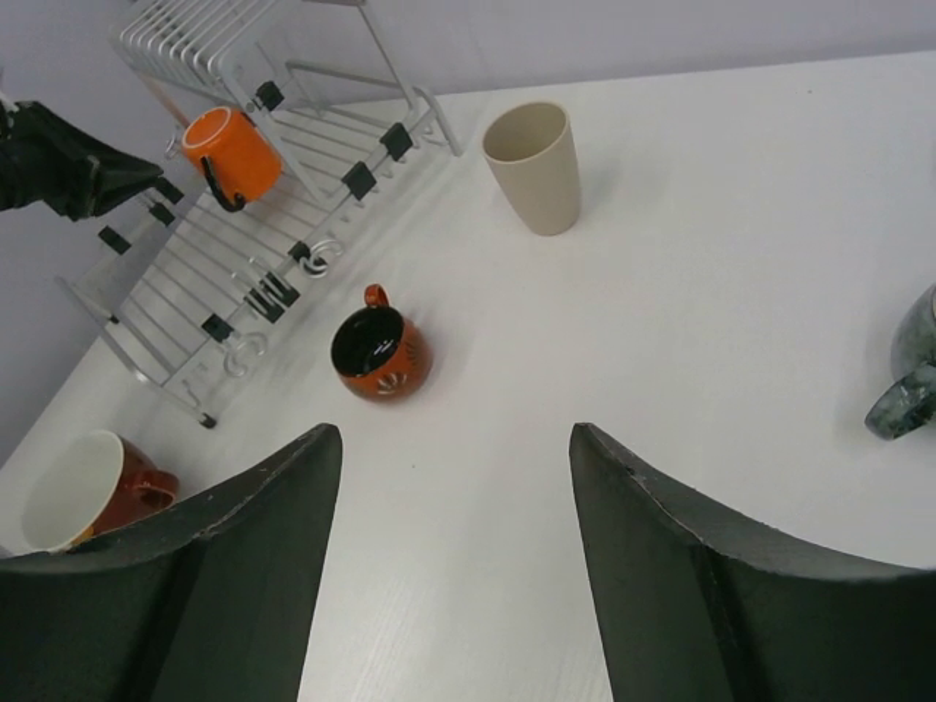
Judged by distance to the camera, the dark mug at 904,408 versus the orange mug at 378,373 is closer.
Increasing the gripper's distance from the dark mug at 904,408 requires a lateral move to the left.
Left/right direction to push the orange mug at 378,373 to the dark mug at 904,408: right.
